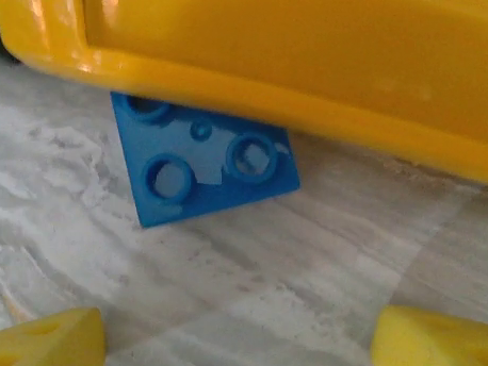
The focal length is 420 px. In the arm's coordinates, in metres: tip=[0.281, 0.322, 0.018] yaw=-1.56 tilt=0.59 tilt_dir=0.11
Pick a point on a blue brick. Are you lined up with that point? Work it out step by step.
Blue brick: pixel (196, 162)
Where the gripper would land: (244, 324)
Offset right in the picture ≈ -0.007 m
Offset up in the picture ≈ 0.034 m
Picture right, in the arm's axes = (cos(yaw), sin(yaw)) = (cos(-1.56), sin(-1.56)) = (0.011, -1.000)
Picture up, in the arm's axes = (-sin(yaw), cos(yaw)) = (1.000, 0.011)
Move = offset right * picture right + offset up * picture up = -0.007 * (0.011, -1.000) + 0.034 * (1.000, 0.011) = (0.034, 0.007) m
Goal = tip + move = (0.281, 0.322) + (0.034, 0.007) = (0.315, 0.329) m
Length of the move = sqrt(0.034^2 + 0.007^2) = 0.035 m
Lined up (within 0.02 m)? 0.035 >= 0.02, so no
